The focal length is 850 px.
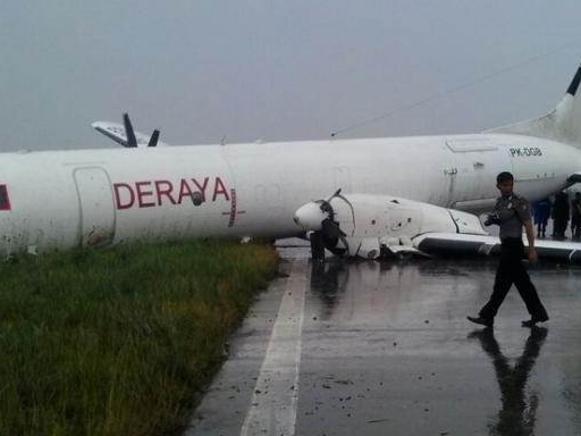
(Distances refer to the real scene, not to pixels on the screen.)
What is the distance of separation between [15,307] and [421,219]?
10.7m

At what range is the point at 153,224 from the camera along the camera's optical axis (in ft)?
54.3

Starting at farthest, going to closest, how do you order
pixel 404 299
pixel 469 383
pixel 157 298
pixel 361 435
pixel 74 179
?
pixel 74 179 → pixel 404 299 → pixel 157 298 → pixel 469 383 → pixel 361 435

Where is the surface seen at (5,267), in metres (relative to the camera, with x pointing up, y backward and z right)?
(-0.74, -12.84, -4.29)

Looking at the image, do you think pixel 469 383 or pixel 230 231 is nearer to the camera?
pixel 469 383

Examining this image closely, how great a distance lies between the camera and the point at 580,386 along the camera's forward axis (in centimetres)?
636

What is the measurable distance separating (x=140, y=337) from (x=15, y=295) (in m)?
2.92

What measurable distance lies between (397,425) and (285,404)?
2.91ft

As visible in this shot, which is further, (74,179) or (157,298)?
(74,179)

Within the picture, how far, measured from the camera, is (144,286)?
10484mm

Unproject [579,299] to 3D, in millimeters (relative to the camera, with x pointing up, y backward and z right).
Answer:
(-1060, -10967, 3770)

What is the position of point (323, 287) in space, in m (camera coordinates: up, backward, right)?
(-1.04, -12.66, 0.50)

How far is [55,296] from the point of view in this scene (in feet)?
32.4

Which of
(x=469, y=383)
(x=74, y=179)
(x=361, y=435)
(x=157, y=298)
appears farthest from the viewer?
(x=74, y=179)

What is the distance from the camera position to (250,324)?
938 centimetres

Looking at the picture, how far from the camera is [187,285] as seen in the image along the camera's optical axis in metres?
10.4

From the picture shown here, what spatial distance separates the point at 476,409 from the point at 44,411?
285 centimetres

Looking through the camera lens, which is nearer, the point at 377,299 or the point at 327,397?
the point at 327,397

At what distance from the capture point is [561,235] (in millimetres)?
26489

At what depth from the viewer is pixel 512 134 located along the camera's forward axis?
2455 cm

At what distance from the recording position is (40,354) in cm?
672

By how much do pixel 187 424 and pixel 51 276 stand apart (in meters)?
6.38

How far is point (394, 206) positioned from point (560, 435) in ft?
42.3
